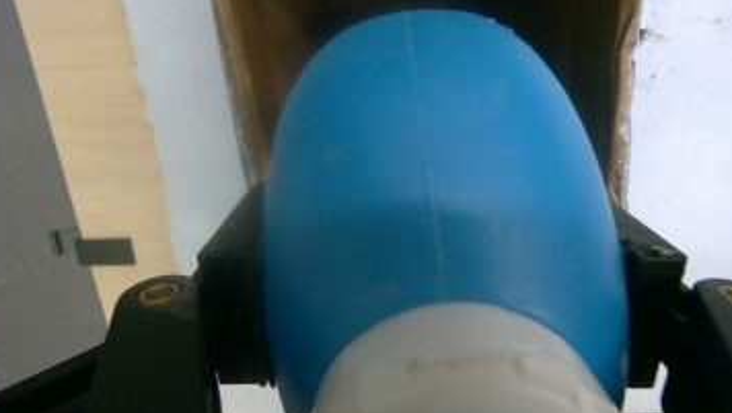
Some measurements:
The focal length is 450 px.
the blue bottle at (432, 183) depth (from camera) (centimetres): 7
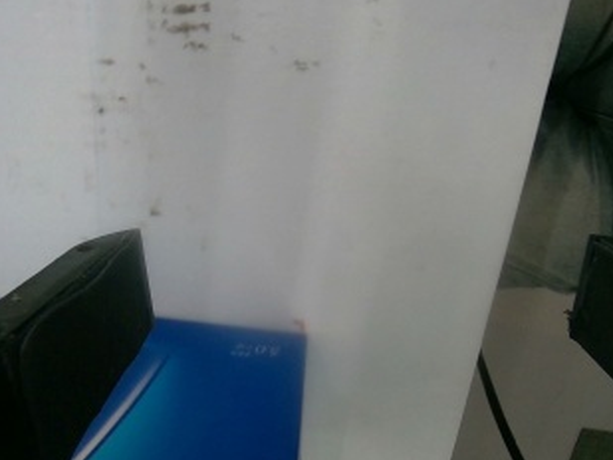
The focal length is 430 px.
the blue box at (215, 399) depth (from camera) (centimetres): 26
